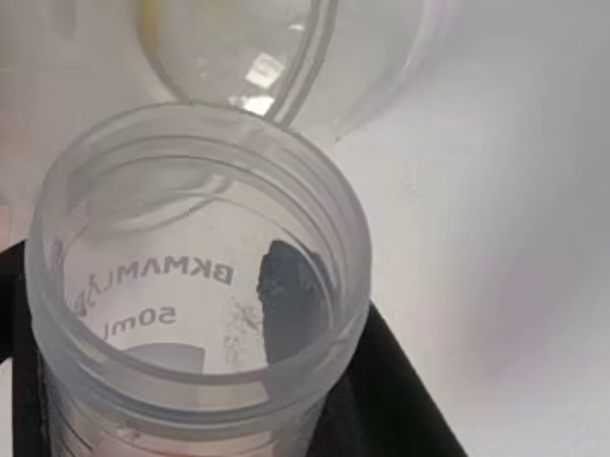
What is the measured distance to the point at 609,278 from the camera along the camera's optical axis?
0.793 ft

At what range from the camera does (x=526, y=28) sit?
9.33 inches

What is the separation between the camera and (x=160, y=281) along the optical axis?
0.121m

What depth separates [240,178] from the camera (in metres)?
0.111

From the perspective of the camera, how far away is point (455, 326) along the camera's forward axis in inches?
9.92

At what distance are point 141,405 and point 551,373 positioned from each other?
175 millimetres

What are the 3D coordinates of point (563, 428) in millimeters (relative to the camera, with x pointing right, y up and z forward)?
(60, -48, 250)

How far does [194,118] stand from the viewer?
4.19 inches

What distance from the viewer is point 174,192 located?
112mm

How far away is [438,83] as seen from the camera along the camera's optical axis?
0.244 meters

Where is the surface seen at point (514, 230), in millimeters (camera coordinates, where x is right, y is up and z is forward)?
(47, -1, 245)

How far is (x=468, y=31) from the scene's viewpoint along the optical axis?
0.240 meters

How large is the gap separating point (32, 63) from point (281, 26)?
0.214ft

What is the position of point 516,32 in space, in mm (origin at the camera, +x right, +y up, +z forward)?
(45, 43, 238)

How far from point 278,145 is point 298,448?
32 mm
